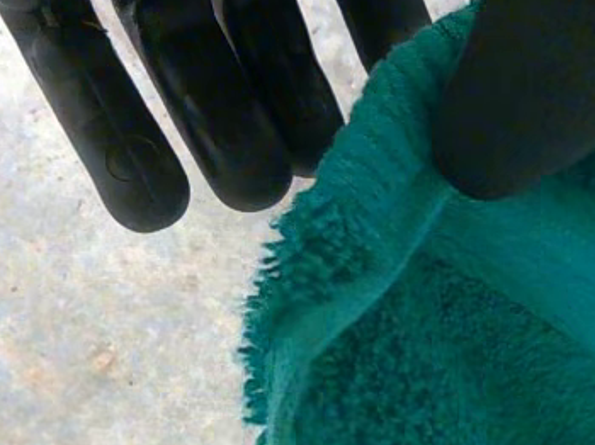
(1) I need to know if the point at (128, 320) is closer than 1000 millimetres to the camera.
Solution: yes
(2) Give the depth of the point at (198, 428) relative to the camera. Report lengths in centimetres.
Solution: 67.5
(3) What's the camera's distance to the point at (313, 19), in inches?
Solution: 30.2
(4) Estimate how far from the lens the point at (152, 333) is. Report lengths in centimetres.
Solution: 68.3
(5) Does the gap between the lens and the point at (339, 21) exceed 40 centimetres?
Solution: yes
